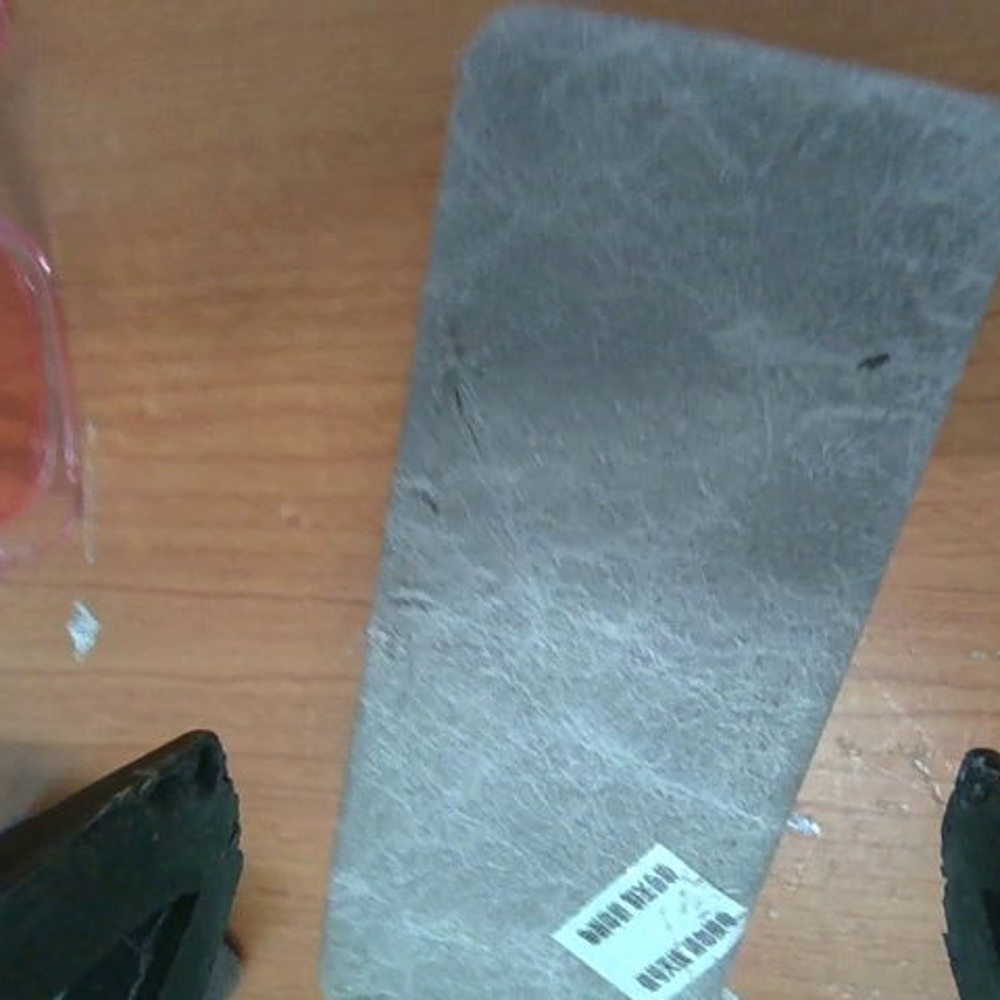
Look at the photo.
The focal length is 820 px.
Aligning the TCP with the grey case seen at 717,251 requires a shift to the right.
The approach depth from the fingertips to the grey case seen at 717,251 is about 25 millimetres.
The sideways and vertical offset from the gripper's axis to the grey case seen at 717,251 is 14 millimetres right and 55 millimetres up.
